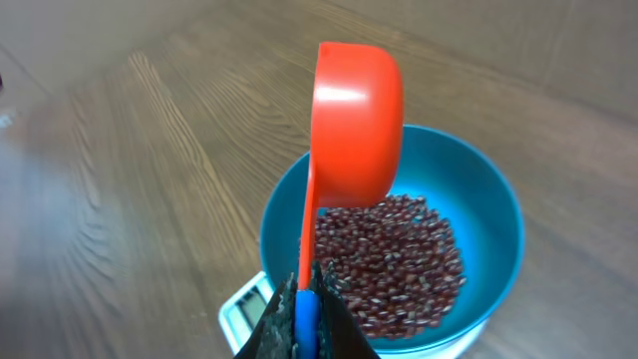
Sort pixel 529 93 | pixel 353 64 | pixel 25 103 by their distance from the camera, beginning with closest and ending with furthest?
pixel 353 64 → pixel 529 93 → pixel 25 103

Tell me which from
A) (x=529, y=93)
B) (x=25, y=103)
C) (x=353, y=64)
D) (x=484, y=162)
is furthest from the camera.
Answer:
(x=25, y=103)

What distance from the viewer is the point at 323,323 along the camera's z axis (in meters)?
0.07

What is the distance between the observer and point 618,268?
0.25 m

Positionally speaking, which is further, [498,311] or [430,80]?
[430,80]

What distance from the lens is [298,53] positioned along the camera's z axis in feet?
1.90

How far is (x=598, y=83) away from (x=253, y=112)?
42.4cm

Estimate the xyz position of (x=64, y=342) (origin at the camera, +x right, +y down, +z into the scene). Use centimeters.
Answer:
(-26.1, 17.0, 33.2)

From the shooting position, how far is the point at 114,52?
766mm

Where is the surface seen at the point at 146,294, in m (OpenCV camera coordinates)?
(-0.182, 0.124, 0.343)

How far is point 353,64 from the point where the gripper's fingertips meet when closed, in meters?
0.07

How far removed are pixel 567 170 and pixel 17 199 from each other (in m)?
0.75

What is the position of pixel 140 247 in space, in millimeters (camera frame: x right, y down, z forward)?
(-211, 84, 386)

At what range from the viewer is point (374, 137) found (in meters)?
0.10

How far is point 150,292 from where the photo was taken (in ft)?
1.13

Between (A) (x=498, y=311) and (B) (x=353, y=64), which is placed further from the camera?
(A) (x=498, y=311)

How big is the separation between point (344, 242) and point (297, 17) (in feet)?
1.88

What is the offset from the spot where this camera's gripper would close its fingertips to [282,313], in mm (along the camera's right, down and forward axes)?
(-7, -5, -25)

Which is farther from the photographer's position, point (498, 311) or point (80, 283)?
point (80, 283)

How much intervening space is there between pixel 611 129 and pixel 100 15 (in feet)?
3.04

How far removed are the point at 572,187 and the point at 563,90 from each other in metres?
0.14

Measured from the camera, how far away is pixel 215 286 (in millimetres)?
327

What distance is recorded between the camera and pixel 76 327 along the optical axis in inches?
13.37

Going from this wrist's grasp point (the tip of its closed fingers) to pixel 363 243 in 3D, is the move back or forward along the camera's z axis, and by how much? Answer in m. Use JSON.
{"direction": "forward", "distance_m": 0.160}

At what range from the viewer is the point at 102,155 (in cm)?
53.3

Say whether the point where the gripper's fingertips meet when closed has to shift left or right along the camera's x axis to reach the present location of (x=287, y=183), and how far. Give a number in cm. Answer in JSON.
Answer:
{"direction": "left", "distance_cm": 2.3}

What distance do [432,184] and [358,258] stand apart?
0.09 metres
